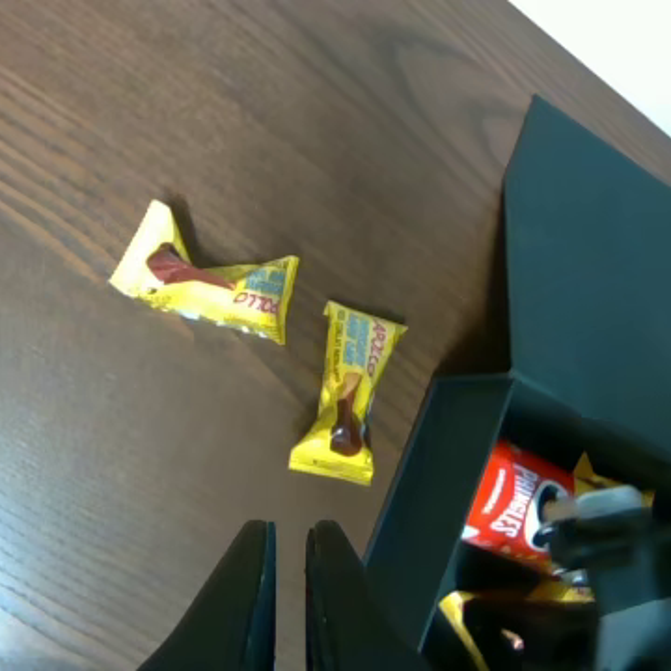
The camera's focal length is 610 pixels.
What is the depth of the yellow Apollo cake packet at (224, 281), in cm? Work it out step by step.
True size: about 9.4 cm
Edge pixels: (132, 244), (285, 307)
Apparent size = sqrt((285 - 132)^2 + (307 - 244)^2) = 165 px
Depth = focal length * true size / apparent size = 610 * 9.4 / 165 = 34.8 cm
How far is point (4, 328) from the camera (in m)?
0.332
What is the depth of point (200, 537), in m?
0.352
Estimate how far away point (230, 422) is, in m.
0.364
